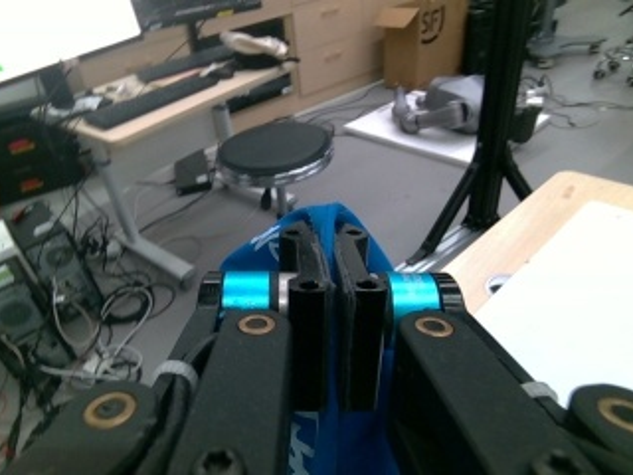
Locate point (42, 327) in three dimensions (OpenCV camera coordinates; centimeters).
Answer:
(-82.0, 27.0, 121.2)

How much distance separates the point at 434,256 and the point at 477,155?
0.380 meters

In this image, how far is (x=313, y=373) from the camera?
0.085m

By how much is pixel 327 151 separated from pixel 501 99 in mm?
635

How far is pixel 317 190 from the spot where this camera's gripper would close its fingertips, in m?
1.952

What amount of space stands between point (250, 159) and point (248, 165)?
0.103 ft

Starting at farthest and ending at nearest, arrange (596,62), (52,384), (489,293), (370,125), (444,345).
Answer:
1. (596,62)
2. (370,125)
3. (52,384)
4. (489,293)
5. (444,345)

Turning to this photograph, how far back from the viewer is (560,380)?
0.444 metres

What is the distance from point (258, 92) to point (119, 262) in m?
1.482

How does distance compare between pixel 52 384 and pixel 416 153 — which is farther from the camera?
pixel 416 153

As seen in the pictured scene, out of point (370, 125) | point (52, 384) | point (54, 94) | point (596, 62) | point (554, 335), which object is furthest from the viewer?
point (596, 62)

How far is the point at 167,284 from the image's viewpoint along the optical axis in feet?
5.220

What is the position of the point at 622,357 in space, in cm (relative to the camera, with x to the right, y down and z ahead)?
(30.9, 12.2, 46.2)

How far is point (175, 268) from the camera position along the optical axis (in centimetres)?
156.3

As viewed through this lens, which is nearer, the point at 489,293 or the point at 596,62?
the point at 489,293

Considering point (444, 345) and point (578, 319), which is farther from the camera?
point (578, 319)

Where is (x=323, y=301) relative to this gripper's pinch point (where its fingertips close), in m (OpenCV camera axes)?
(0.002, 0.005, -0.031)

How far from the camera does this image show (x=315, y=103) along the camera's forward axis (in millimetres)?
2990

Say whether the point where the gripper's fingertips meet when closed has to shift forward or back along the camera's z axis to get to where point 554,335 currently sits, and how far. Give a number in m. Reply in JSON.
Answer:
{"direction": "forward", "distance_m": 0.376}

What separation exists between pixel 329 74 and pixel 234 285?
3.083 m

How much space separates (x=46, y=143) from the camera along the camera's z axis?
2.200 m

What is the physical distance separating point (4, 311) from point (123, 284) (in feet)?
1.635

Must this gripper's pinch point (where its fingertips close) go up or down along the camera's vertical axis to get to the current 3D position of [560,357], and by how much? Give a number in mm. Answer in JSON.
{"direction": "down", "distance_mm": 117}

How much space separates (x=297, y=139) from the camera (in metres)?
1.180

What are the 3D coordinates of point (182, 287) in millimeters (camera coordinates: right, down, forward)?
(-500, 188, 1565)

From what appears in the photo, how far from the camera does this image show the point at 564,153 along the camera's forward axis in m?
2.121

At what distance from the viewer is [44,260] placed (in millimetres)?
1323
